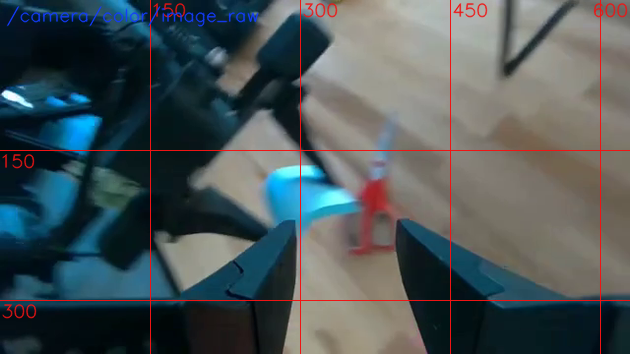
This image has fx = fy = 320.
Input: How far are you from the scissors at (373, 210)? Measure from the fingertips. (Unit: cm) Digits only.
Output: 29.3
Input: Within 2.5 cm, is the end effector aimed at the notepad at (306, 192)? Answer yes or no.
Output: no
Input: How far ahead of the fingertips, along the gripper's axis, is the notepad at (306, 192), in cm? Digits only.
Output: 10.4
